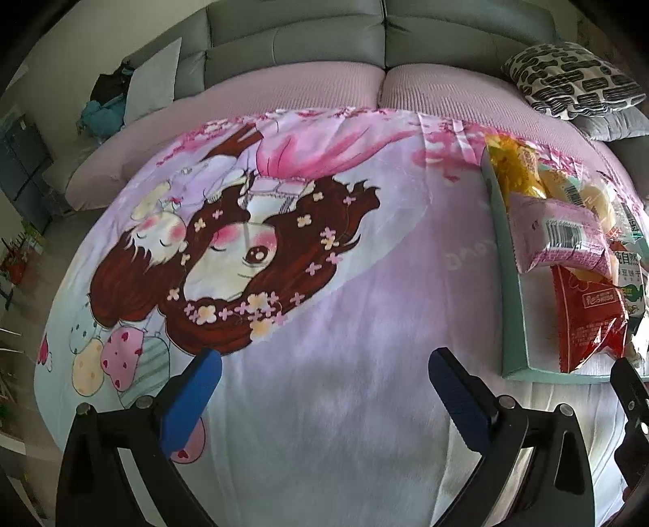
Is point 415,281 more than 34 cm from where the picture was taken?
no
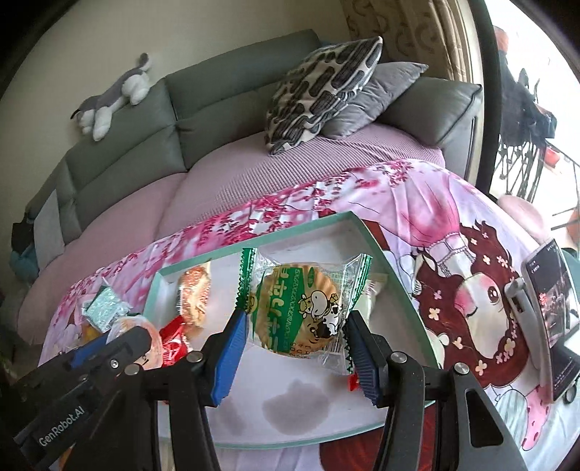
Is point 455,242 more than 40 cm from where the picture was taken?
no
